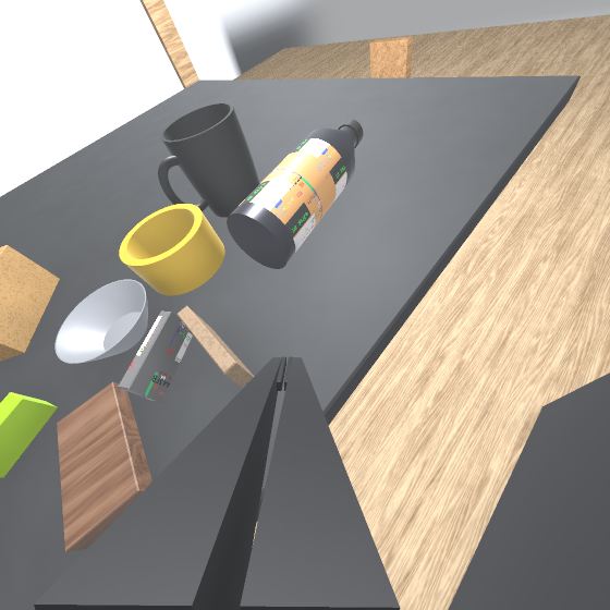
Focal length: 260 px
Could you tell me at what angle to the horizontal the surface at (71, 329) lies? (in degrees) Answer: 57 degrees
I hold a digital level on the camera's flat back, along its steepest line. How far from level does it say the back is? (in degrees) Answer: 37 degrees
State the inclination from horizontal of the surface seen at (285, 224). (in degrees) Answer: 63 degrees
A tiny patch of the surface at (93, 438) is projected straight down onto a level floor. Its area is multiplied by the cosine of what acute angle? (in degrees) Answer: 0 degrees
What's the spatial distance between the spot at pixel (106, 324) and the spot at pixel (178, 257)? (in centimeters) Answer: 11 centimetres
